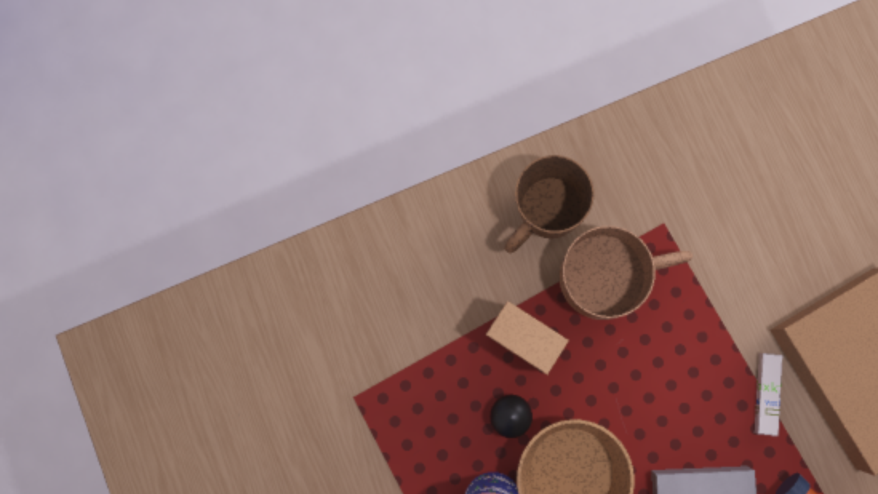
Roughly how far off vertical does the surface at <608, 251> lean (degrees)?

90

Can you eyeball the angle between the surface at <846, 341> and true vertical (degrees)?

90

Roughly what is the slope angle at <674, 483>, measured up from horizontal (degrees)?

1

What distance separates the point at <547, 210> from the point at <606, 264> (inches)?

3.1

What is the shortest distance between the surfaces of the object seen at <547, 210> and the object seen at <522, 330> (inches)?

1.8

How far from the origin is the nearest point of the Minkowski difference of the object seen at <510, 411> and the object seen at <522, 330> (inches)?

1.2

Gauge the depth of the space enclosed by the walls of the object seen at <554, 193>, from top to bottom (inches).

3.2

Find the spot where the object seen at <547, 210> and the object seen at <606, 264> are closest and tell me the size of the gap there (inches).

0.3

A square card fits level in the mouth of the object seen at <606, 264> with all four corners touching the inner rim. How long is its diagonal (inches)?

3.1

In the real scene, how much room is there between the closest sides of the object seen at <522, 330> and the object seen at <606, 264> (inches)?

1.2

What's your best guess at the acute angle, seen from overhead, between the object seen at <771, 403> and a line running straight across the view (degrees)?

84

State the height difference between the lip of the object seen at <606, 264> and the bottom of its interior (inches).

2.5

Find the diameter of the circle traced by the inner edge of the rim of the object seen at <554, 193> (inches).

2.6

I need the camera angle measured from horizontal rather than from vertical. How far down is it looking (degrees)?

82

